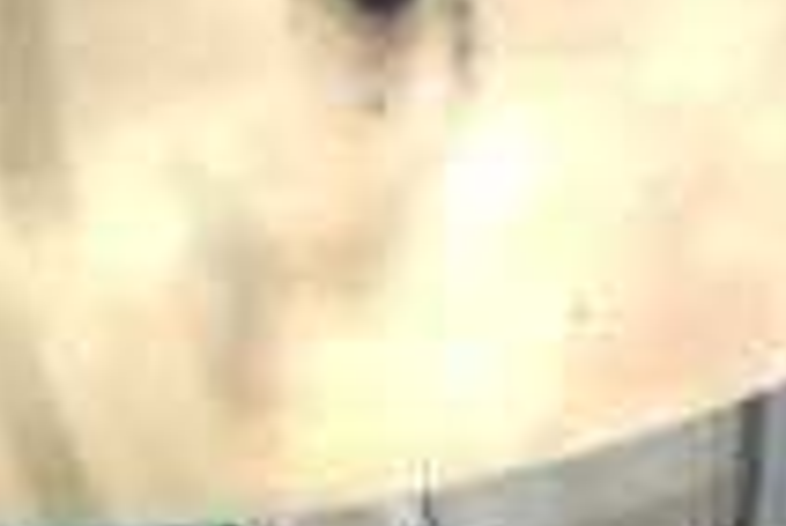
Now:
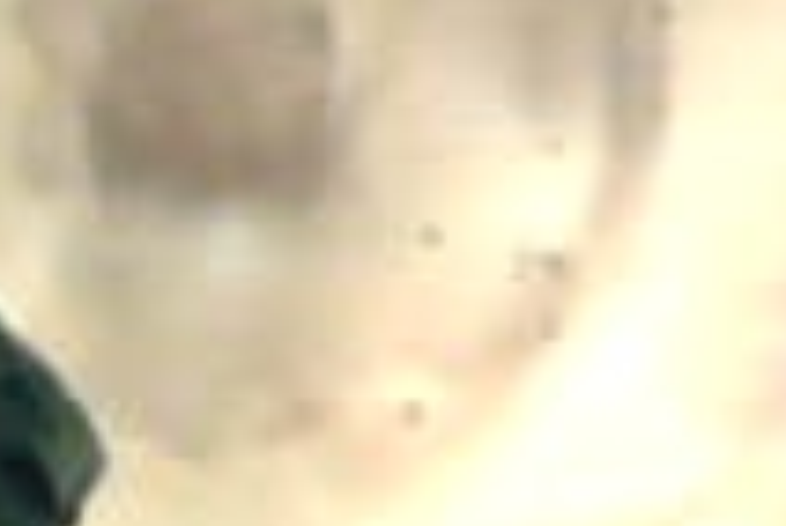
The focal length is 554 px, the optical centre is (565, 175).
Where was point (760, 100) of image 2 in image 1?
out of view
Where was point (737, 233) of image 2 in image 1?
[569, 7]
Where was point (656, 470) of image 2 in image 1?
[536, 174]
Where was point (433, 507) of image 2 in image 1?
[389, 200]
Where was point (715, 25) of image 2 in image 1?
out of view
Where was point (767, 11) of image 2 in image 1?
out of view
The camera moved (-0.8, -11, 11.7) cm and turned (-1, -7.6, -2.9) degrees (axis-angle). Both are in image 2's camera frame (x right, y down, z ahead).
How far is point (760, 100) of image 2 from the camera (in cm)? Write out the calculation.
Match in image 1: out of view, so can't triangulate
Estimated depth ≈ 15.5 cm
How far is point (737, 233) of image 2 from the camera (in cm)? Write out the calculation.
Match in image 1: (569, 7)
Lens distortion: small
Corrected for the turn = (569, 7) rotated by (1, 7.6, 2.9) degrees = (652, -3)
Shift in y = -3 - 233 = -236 px
Pixels from centre = -3 - 175 = -178 px
Depth = (focal length * move down - pixels from centre * move ahead) / shift = (554 * (-11) - (-178) * 11.7) / (-236) = (-6094 - (-2082.6)) / (-236) = -4011.4 / (-236) = 17.0 cm
